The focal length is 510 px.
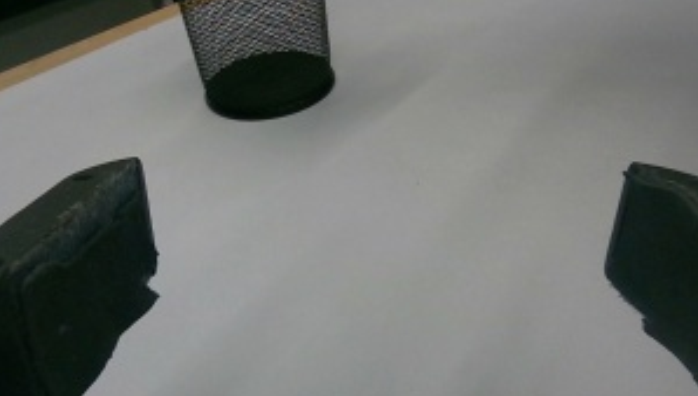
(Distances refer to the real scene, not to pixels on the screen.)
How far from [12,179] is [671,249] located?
1.010 ft

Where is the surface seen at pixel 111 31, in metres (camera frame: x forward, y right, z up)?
(0.509, -0.239, 0.168)

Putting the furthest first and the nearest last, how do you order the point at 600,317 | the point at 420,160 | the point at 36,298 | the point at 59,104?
the point at 59,104 > the point at 420,160 > the point at 600,317 > the point at 36,298

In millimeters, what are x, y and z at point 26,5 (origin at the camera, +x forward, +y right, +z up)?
(1552, -992, 592)

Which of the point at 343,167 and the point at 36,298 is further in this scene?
the point at 343,167

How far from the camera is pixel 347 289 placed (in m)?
0.19

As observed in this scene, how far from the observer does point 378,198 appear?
0.23 meters

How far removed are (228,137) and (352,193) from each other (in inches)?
3.64

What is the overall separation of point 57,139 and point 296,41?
0.16 meters

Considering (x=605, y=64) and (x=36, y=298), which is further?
(x=605, y=64)

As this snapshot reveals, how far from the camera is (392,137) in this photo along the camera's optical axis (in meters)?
0.27

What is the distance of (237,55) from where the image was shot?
11.01 inches

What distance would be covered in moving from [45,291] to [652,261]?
91mm

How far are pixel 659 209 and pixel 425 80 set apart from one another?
0.824 feet

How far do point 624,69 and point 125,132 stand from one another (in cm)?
30.4

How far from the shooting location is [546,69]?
0.32 meters

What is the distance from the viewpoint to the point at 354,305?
185 millimetres

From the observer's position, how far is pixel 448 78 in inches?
12.53

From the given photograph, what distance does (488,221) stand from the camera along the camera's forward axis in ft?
0.70

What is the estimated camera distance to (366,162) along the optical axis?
0.840ft

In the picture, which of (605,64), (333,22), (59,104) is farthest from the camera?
(333,22)

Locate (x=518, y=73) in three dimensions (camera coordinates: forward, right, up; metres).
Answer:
(0.315, 0.105, 0.077)
